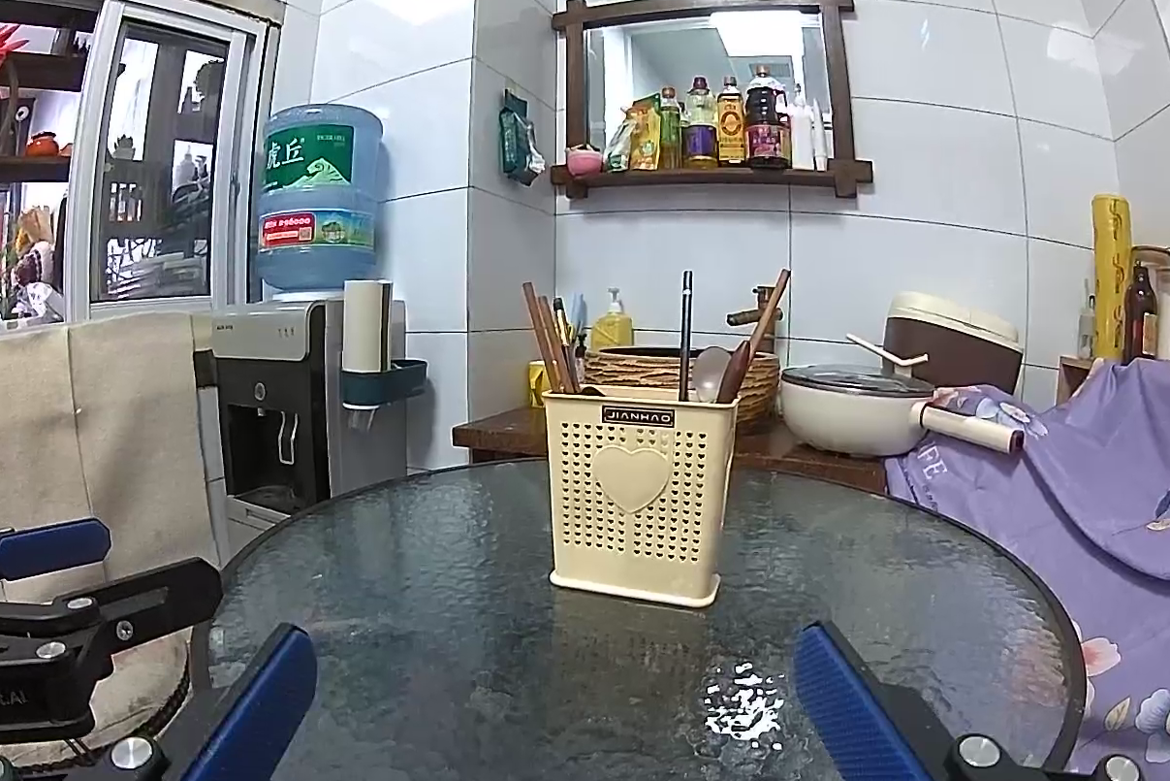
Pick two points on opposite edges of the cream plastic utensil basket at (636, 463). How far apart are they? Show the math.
Real size ≈ 13.3 cm
Edge pixels: (550, 484), (724, 503)
Apparent size = √((724 - 550)² + (503 - 484)²) = 175 px
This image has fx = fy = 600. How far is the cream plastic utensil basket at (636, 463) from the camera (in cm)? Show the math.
Depth = focal length · real size / apparent size = 600 · 13.3 / 175 = 45.6 cm
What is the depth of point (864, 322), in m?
1.206
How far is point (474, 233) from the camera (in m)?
1.157
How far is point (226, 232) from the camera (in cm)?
114.6
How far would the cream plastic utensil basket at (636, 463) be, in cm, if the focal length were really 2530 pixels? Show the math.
Depth = focal length · real size / apparent size = 2530 · 13.3 / 175 = 192.3 cm
